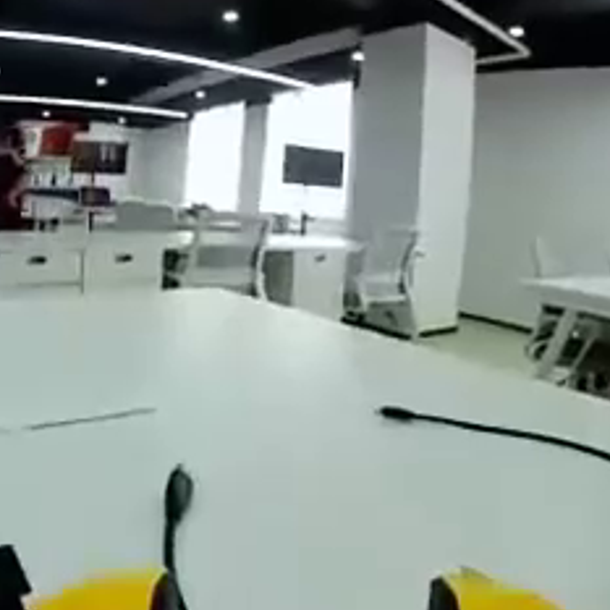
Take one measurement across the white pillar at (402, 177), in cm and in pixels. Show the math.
Actual span ≈ 102.0 cm
Edges: (352, 175), (470, 181)
Apparent span = √((470 − 352)² + (181 − 175)²) = 118 px
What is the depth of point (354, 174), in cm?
467.9
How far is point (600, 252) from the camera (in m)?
4.293
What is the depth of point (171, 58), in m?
5.271
